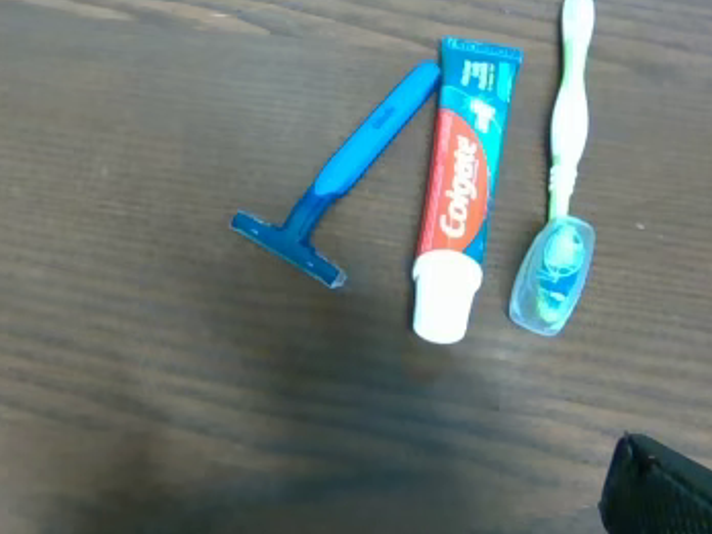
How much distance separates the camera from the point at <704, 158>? It's roughly 28.1 cm from the lens.
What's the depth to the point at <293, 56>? Roughly 28.2 cm from the viewpoint.
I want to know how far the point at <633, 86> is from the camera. 29.9 cm from the camera.
